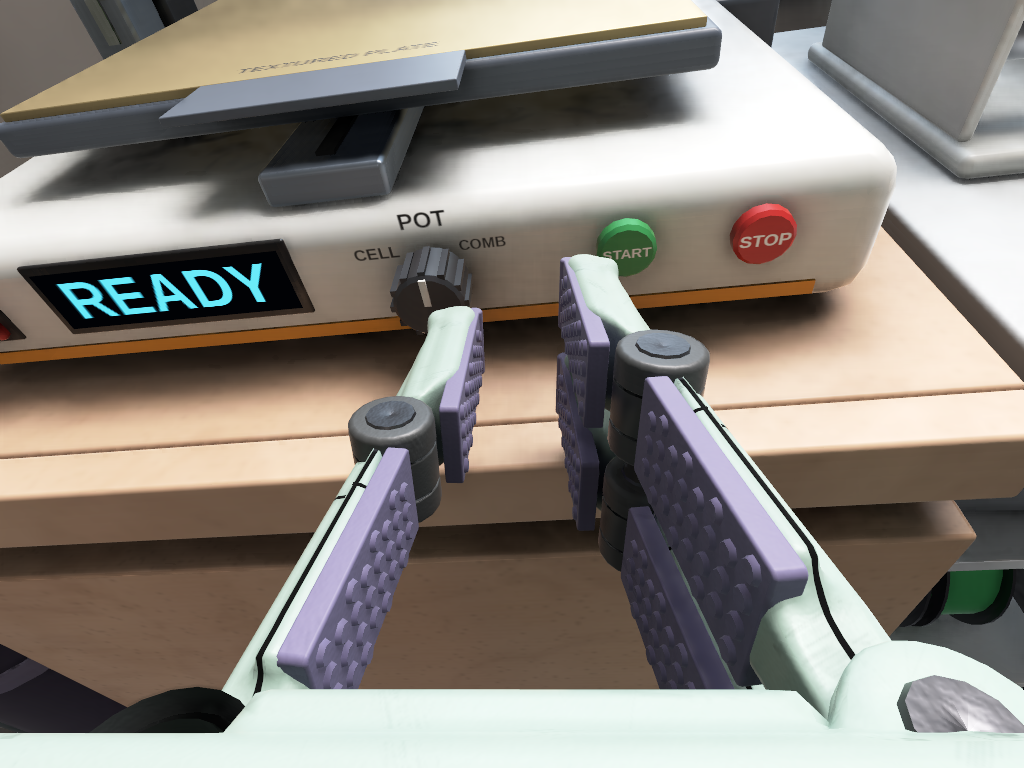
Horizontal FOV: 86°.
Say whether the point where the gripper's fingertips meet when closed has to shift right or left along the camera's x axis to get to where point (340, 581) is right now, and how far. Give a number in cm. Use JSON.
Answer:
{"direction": "left", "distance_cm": 2.3}

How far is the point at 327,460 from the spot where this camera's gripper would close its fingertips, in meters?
0.08

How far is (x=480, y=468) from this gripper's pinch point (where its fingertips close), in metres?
0.04

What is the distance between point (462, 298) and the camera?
0.16 m

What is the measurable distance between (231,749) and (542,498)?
0.452 feet

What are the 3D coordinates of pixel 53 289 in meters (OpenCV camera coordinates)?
(-0.152, -0.031, 0.184)

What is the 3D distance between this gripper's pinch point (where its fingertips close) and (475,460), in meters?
0.04

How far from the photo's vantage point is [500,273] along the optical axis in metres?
0.18

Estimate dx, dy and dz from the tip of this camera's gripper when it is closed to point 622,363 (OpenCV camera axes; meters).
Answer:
(0.015, 0.000, -0.043)

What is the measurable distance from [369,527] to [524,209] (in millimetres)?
117

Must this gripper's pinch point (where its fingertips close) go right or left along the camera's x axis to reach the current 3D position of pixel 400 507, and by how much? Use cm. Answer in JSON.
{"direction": "left", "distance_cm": 2.0}

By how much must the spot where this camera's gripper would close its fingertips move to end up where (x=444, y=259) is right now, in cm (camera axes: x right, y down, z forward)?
(-2.2, -3.4, 3.4)

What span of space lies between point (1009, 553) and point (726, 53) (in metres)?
0.46

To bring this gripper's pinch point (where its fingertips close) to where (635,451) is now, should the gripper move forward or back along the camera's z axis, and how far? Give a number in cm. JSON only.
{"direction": "back", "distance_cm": 3.8}

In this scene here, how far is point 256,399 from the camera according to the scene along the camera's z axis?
0.639 feet

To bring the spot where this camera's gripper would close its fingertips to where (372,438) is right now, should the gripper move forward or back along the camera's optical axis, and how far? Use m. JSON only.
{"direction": "back", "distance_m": 0.039}

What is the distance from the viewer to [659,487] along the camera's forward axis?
0.08m

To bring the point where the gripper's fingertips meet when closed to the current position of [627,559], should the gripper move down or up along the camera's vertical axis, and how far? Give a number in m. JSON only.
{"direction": "down", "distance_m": 0.034}

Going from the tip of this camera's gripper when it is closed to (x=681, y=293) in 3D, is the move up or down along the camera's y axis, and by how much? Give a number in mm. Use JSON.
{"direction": "up", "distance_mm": 26}

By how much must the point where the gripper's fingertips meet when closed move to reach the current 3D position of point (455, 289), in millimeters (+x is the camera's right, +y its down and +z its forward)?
(-19, -25, 31)
